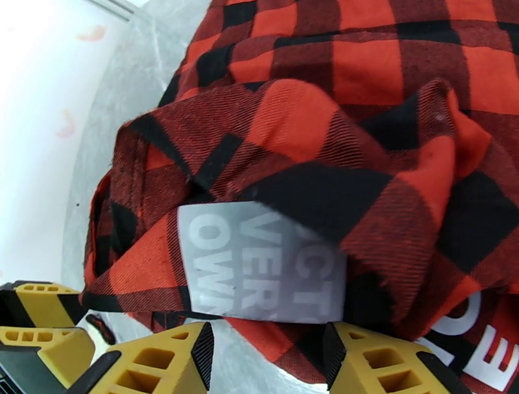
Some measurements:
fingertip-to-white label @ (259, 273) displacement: left 0.5 cm, then up 1.1 cm, then forward 2.2 cm
